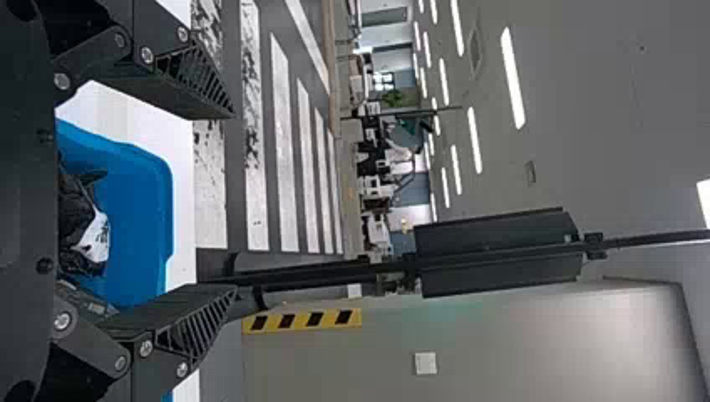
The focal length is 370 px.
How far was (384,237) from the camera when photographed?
903.5 cm

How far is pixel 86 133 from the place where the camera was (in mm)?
343

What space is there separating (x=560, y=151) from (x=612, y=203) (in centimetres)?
91.2

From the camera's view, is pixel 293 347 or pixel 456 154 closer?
pixel 293 347

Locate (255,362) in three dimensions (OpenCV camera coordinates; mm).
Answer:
(-676, 1050, 2323)

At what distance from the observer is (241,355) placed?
7.631 ft

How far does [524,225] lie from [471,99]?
5908 millimetres

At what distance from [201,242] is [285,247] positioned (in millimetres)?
1446

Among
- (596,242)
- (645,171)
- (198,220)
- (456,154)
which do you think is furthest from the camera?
(456,154)

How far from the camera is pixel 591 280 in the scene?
2.917 m

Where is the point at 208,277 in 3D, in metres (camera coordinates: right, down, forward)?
(-0.859, 0.440, 2.044)

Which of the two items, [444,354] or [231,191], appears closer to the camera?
[444,354]

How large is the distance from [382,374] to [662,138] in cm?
218.9

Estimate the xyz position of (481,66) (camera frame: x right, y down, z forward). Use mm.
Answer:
(2003, -2212, 6012)

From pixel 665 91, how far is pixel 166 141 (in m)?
2.593

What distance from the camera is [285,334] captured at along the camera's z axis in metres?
2.335

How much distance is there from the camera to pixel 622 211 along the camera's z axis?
2591 mm

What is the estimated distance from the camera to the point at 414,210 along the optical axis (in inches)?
351.25

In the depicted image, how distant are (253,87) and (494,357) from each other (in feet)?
8.770

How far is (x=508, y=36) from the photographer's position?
14.803 feet

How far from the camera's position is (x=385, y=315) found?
2271 millimetres

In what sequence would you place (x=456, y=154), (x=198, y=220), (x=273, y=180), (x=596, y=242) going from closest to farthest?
(x=596, y=242) < (x=198, y=220) < (x=273, y=180) < (x=456, y=154)

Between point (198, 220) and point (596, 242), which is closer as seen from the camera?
point (596, 242)
